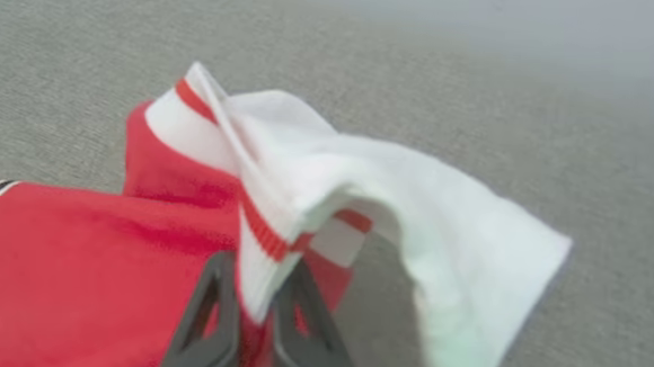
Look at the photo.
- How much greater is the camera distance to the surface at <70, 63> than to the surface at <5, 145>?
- 4.0cm
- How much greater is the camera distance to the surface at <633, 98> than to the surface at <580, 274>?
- 22.9cm
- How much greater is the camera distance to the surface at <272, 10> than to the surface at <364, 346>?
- 14.0cm
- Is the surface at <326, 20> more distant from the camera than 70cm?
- no
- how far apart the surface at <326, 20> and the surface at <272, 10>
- 3.4cm
